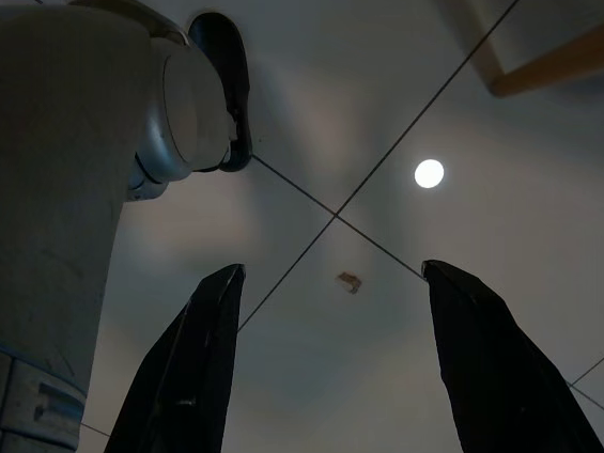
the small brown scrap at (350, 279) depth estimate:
70 centimetres
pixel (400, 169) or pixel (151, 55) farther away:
pixel (400, 169)
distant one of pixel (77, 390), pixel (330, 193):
pixel (330, 193)
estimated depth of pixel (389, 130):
61 centimetres
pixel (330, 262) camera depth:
68 centimetres
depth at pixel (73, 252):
11 centimetres
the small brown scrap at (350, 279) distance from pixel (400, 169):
19 centimetres
